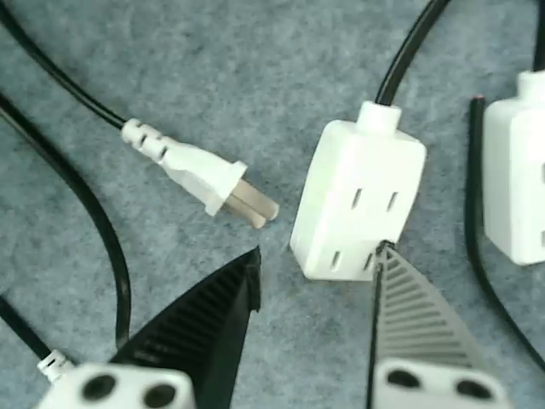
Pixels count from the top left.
Prompt: Say the depth of the white plastic socket block located at <364, 175>. (in inches) Round it. Leave out the unit.
Response: 4

Prompt: Please estimate the real-world length of the white plastic socket block located at <364, 175>, taking its longest visible dimension. (in inches) Round it. Leave out the unit.
Response: 2

Prompt: how far away is the white two-prong plug located at <213, 179> from the camera in this shot
(in inches) Round it. Leave out the unit.
Response: 5

